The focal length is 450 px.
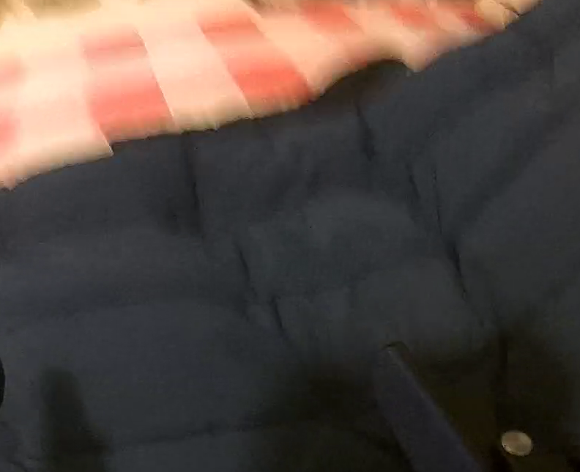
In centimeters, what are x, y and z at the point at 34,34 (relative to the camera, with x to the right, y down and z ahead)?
(-46.8, -38.9, 70.1)

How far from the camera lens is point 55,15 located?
0.761m

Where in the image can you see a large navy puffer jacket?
[338,255]

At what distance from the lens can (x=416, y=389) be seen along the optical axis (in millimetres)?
94

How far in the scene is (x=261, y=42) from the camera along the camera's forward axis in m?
0.385

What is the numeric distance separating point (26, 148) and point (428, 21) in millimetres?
447

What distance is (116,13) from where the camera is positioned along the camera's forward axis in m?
0.762

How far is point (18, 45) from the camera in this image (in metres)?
0.678

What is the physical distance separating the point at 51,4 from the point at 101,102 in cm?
74.2

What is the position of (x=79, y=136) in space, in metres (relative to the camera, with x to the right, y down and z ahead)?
(-0.139, -0.067, 0.275)

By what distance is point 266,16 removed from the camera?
0.425 metres

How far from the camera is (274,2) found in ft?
2.716

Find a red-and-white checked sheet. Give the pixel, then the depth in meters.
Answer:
(177, 86), 0.322 meters

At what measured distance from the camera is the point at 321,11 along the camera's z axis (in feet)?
1.471

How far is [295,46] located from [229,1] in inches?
21.42
